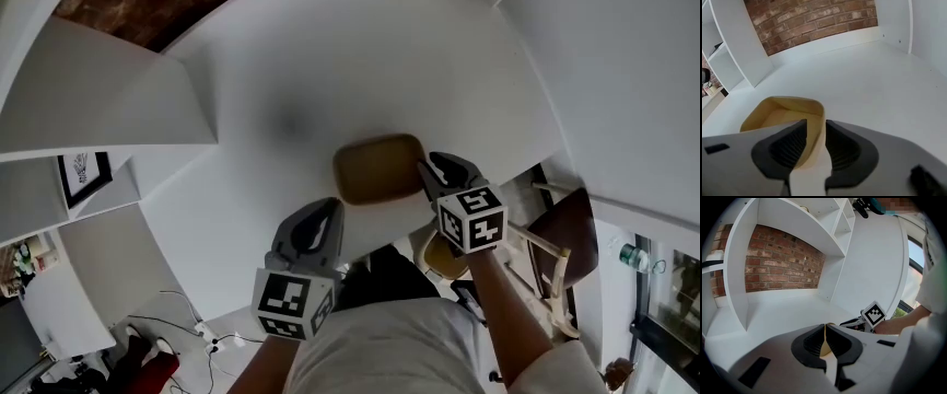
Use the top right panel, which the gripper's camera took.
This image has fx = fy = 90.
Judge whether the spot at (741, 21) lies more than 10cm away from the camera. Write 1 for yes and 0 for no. 1
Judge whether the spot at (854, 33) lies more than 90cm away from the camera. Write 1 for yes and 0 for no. 0
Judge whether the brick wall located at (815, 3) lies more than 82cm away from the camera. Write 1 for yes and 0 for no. 0
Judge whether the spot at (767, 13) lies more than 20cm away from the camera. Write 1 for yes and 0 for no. 1
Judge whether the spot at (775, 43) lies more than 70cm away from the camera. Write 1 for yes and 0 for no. 0
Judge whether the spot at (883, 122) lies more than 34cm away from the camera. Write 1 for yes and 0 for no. 0
